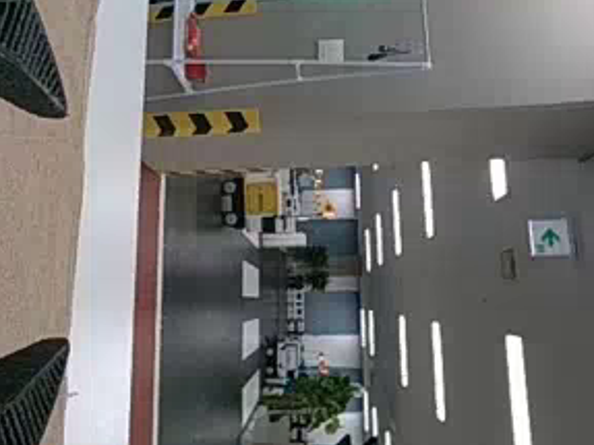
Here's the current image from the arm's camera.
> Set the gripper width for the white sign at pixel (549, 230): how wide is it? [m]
0.232 meters
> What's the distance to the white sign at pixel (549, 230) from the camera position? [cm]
279.7 centimeters
